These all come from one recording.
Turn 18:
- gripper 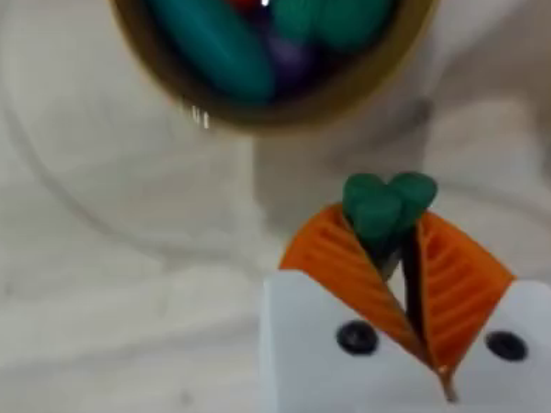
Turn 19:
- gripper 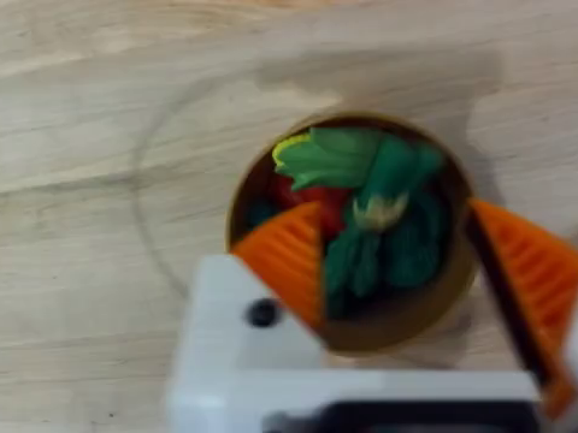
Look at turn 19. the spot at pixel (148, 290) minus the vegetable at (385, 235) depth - 99 mm
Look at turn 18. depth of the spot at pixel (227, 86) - 259 mm
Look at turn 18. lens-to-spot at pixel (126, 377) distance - 389 mm
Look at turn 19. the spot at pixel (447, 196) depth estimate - 253 mm
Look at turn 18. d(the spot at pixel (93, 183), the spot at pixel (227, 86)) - 132 mm
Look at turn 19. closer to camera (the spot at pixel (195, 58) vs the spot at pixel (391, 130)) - the spot at pixel (391, 130)
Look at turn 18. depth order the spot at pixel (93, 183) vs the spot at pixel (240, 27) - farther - the spot at pixel (93, 183)
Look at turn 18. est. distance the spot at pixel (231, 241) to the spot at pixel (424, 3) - 191 mm
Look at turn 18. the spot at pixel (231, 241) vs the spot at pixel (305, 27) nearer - the spot at pixel (305, 27)
